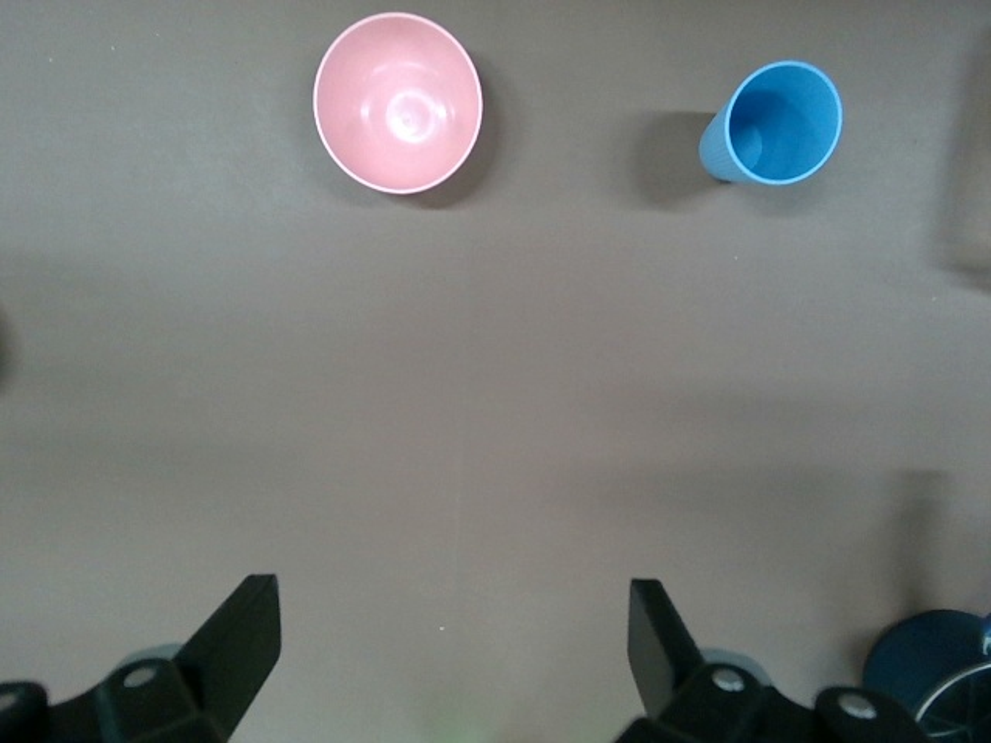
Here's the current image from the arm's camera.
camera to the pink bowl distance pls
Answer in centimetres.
In this image, the depth of the pink bowl is roughly 50.8 centimetres.

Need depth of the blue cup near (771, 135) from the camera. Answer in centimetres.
The scene depth at the blue cup near (771, 135) is 50.4 centimetres.

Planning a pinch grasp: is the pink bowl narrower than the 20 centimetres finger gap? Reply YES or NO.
YES.

